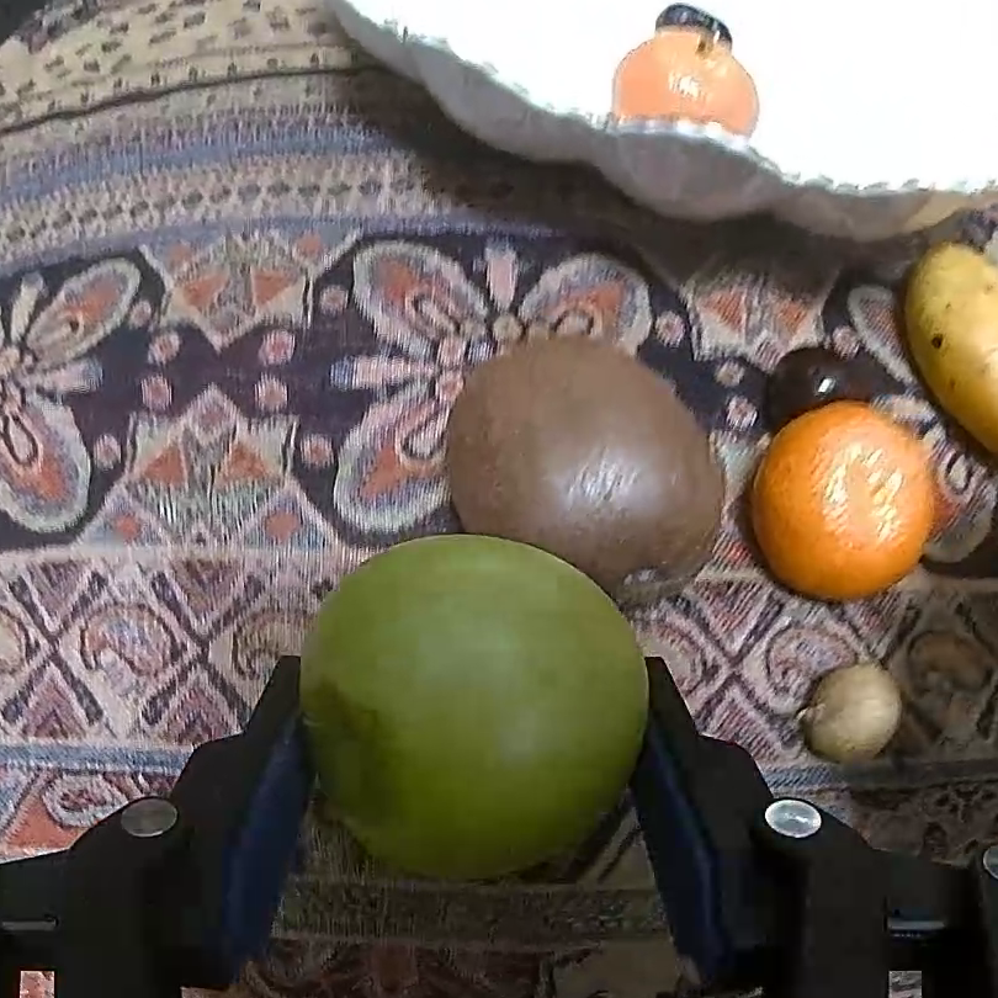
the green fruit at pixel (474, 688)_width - 4 centimeters
